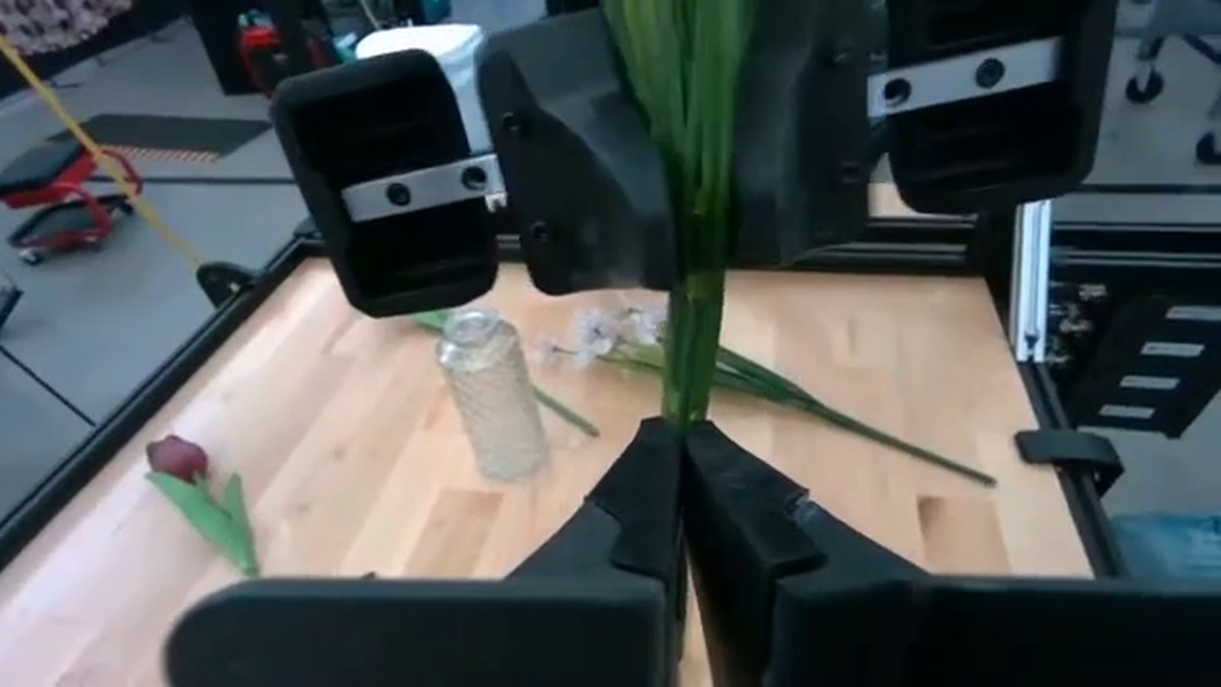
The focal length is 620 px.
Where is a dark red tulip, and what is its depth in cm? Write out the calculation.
Position in the image: (176, 457)
Endpoints: (146, 446), (207, 467)
Span in the image = √((207 − 146)² + (467 − 446)²) = 65 px
Real span ≈ 4.7 cm
Distance = focal length × real span / span in the image = 620 × 4.7 / 65 = 44.8 cm
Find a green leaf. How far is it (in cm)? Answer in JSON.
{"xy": [187, 497], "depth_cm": 44.2}
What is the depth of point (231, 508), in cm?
45.3
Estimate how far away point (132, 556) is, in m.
0.439
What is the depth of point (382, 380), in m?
0.552
